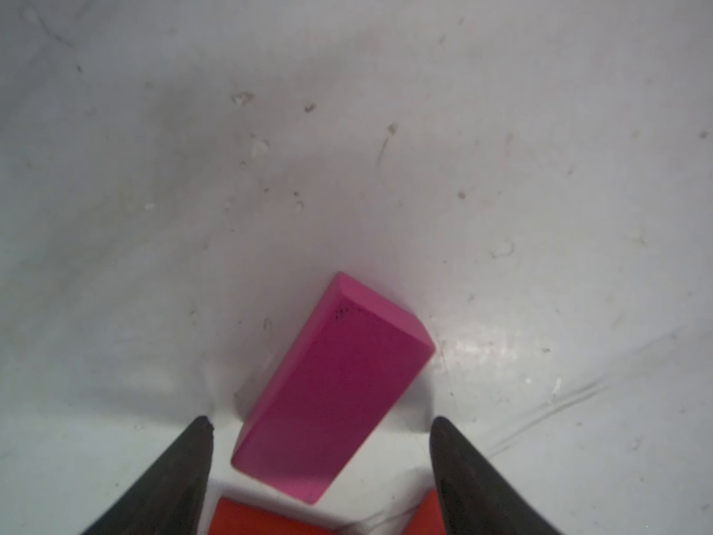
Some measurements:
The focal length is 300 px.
| sensor-to-point [592, 299] distance | 92 millimeters |
| depth of point [465, 166] | 77 millimeters |
| farther from lens, point [613, 504] or point [515, 191] | Point [613, 504] |
| point [268, 518] camera depth | 106 millimeters |
| point [328, 131] depth from viewpoint | 72 millimeters |
